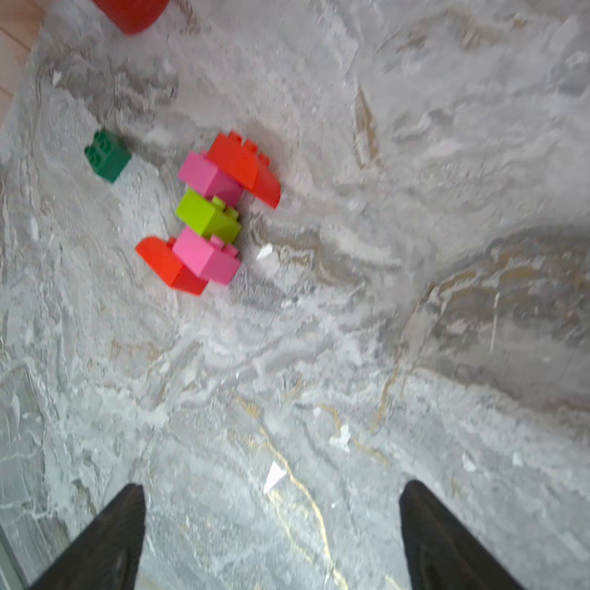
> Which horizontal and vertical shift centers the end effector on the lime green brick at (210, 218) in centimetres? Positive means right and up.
(-4, 3)
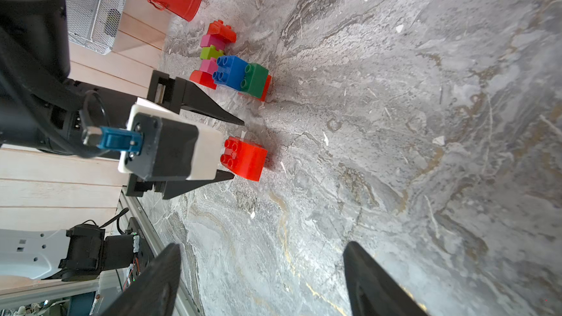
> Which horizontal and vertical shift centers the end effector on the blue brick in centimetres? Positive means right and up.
(-4, 3)
